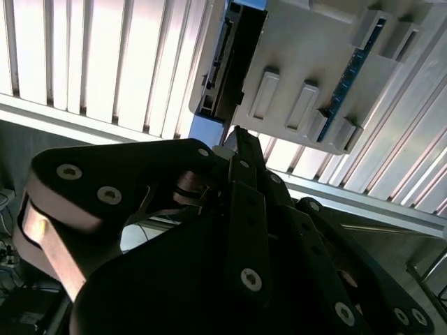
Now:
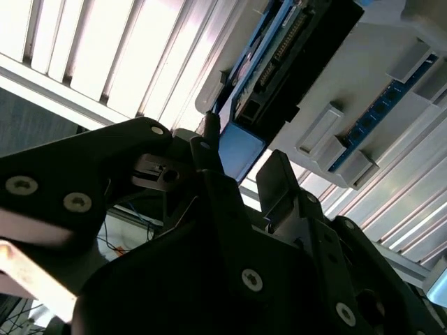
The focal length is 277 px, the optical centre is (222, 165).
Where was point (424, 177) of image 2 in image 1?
[415, 130]
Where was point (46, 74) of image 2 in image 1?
[66, 110]
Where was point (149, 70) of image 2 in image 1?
[145, 88]
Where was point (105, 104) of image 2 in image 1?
[116, 124]
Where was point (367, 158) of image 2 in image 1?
[352, 122]
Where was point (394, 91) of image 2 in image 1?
[357, 58]
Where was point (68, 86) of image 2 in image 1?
[85, 115]
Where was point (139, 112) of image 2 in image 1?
[145, 124]
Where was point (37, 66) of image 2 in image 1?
[58, 105]
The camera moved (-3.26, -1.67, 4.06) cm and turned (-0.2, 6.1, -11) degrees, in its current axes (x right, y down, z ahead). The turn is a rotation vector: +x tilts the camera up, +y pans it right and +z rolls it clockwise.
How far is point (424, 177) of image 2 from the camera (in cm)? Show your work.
Match in image 1: (415, 130)
Lens distortion: small
With the camera's turn undone = (415, 130) rotated by (0.2, -6.1, 11) degrees = (377, 164)
Parallax in x = 377 - 424 = -47 px
Pixels from centre = 377 - 222 = 155 px
Depth = (focal length * move right - pixels from centre * move ahead) / parallax = (277 * (-3.26) - 155 * 4.06) / (-47) = (-903.02 - 629.3) / (-47) = -1532.32 / (-47) = 32.6 cm
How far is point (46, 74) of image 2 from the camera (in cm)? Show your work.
Match in image 1: (66, 110)
Lens distortion: small
With the camera's turn undone = (66, 110) rotated by (0.2, -6.1, 11) degrees = (39, 72)
Parallax in x = 39 - 46 = -7 px, too small to triangulate
Depth by eye ≈ 27.9 cm
